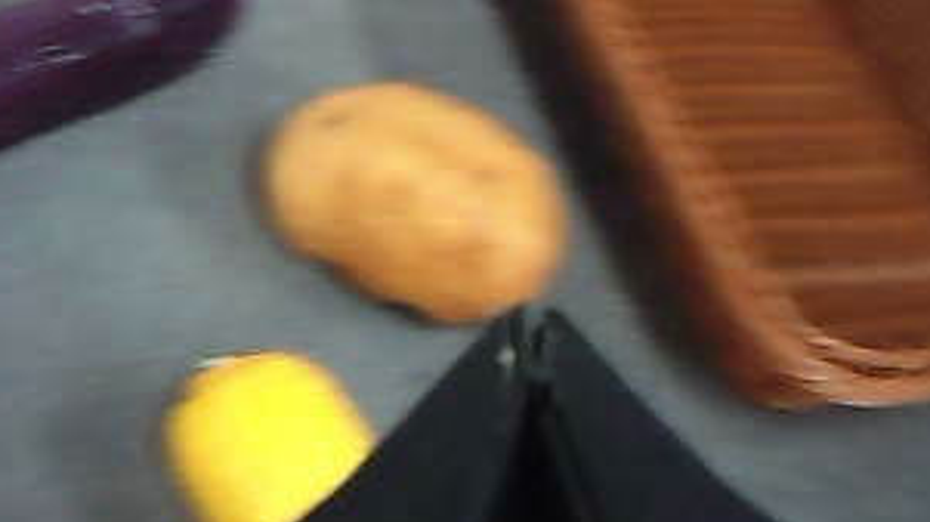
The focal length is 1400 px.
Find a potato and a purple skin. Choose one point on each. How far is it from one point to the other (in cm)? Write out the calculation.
Potato: at (400, 186), depth ≈ 39.8 cm
Purple skin: at (131, 23), depth ≈ 42.8 cm
Gap across the image ≈ 9.7 cm
Depth gap = 42.8 - 39.8 = 3.0 cm
Total distance = √(gap across the image² + depth gap²) = √(9.7² + 3.0²) = 10.2 cm
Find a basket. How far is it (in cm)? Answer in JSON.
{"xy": [900, 217], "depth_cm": 54.1}
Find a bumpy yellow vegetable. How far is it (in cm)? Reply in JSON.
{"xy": [264, 433], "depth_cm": 33.9}
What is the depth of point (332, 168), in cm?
40.5
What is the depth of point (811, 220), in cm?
52.3
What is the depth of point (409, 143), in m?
0.41
